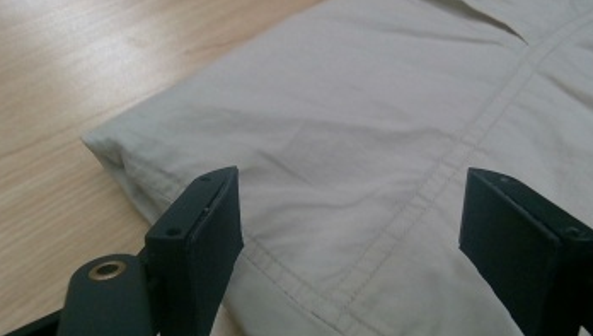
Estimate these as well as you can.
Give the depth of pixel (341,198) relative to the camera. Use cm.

The camera is 13.4 centimetres from pixel (341,198).

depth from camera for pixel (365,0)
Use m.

It's roughly 0.191 metres from the lens.

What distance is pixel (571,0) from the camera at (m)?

Roughly 0.213 metres.

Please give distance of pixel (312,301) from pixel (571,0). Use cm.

roughly 23.8 centimetres

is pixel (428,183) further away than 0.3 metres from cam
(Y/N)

N

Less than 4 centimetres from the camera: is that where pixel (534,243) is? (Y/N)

N

